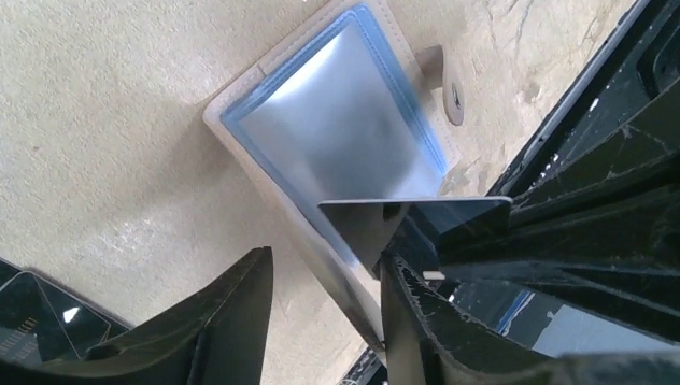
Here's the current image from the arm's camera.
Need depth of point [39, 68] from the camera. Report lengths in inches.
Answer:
5.4 in
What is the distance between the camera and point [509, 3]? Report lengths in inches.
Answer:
8.9 in
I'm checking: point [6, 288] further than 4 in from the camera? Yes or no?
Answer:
yes
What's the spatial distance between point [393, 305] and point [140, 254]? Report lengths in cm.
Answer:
11.0 cm
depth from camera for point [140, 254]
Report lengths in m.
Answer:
0.171 m
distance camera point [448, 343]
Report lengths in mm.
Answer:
75 mm
